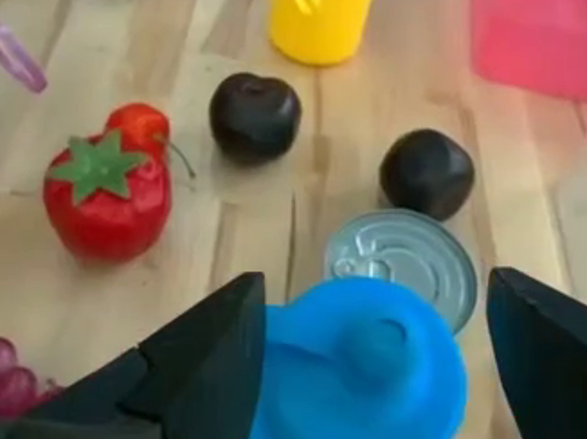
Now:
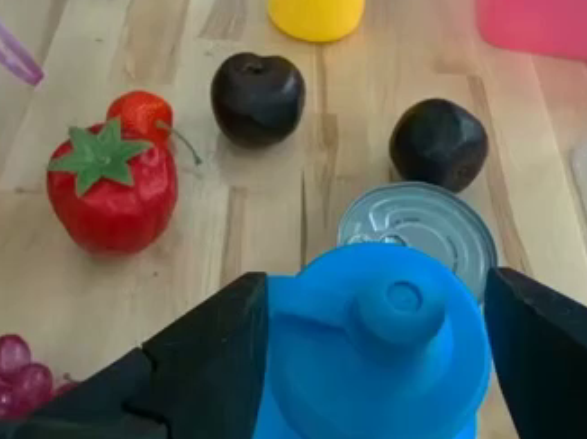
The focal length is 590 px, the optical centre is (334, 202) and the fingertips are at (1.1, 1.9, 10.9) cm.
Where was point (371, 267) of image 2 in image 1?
[357, 303]
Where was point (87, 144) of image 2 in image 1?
[86, 154]
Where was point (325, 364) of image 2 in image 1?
[313, 390]
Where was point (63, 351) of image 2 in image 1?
[50, 356]
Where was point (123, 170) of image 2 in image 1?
[120, 181]
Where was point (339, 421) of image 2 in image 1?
out of view
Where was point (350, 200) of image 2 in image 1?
[339, 223]
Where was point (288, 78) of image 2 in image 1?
[286, 99]
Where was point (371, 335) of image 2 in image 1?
[356, 367]
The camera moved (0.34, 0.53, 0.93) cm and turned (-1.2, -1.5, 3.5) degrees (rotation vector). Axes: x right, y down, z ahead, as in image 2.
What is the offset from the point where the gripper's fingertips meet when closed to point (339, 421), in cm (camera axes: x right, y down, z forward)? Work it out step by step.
In image 1: out of view, so can't triangulate
Depth ≈ 11.2 cm
Right of the camera = (x - centre x) × depth / focal length = (339 - 334) × 11.2 / 590 = 0.1 cm
Down from the camera = (y - centre y) × depth / focal length = (421 - 202) × 11.2 / 590 = 4.2 cm
From the fingertips = (right, down, depth) - fingertips = (0.1, 4.2, 11.2) - (1.1, 1.9, 10.9) = (-1.0, 2.3, 0.3) cm
Between the fingers? no
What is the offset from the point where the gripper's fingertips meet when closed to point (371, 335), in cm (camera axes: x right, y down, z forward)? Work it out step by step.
In image 1: (356, 367)
Lens distortion: small
With the camera's turn undone = (356, 367) rotated by (1.2, 1.5, -3.5) degrees = (381, 352)
Shift in y = 352 - 335 = 17 px
Pixels from centre = 352 - 202 = 150 px
Depth = (focal length × move down - pixels from centre × move ahead) / shift = (590 × 0.53 - 150 × 0.93) / 17 = (312.7 - 139.5) / 17 = 173.2 / 17 = 10.2 cm
Right of the camera = (x - centre x) × depth / focal length = (371 - 334) × 10.2 / 590 = 0.6 cm
Down from the camera = (y - centre y) × depth / focal length = (335 - 202) × 10.2 / 590 = 2.3 cm
From the fingertips = (right, down, depth) - fingertips = (0.6, 2.3, 10.2) - (1.1, 1.9, 10.9) = (-0.5, 0.4, -0.7) cm
Between the fingers? yes
